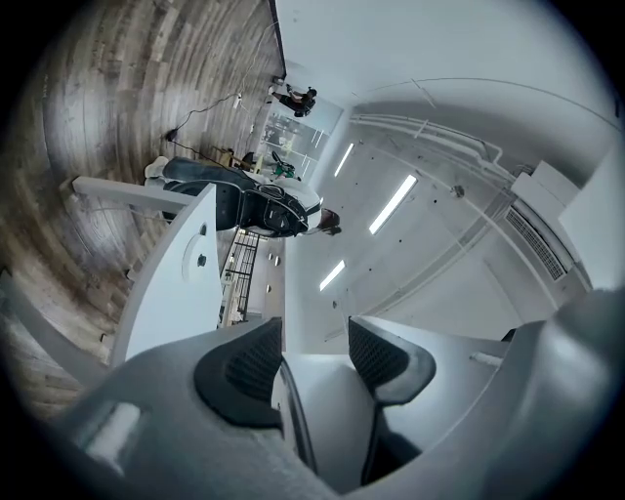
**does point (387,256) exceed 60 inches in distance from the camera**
Yes.

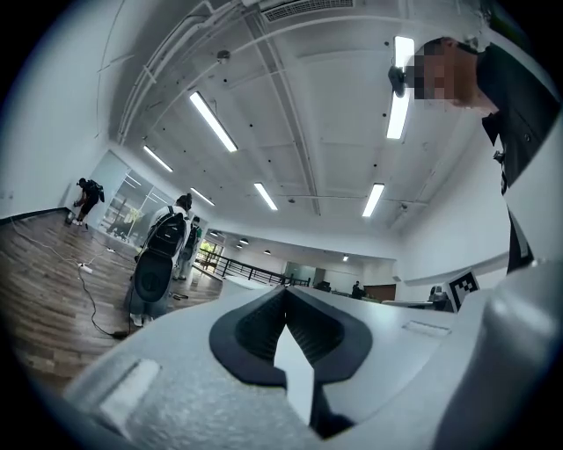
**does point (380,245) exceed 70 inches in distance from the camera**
Yes.

